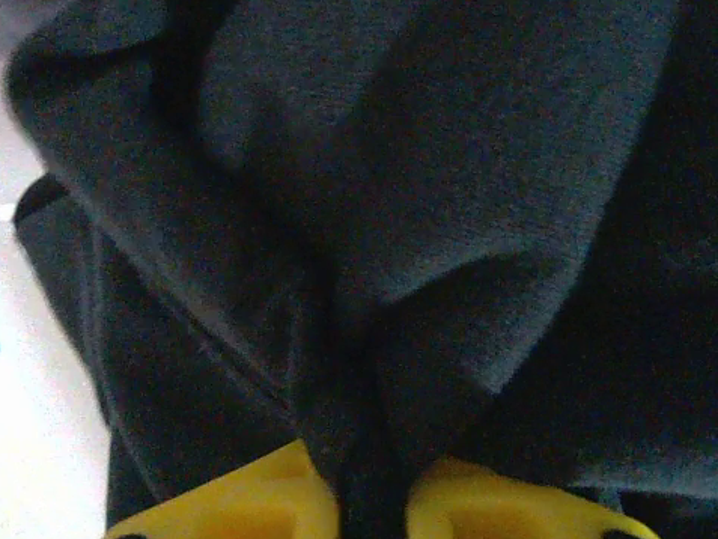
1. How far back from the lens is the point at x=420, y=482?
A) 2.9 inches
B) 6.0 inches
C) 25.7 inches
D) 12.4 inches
A)
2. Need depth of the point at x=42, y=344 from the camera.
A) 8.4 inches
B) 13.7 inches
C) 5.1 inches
B)
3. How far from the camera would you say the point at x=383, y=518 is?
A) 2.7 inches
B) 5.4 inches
A)
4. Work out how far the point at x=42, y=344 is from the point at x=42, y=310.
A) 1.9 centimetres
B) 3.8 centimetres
A)
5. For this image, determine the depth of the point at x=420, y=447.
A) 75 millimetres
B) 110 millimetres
A)
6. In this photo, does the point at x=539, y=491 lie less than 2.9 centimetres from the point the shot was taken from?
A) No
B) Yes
A)
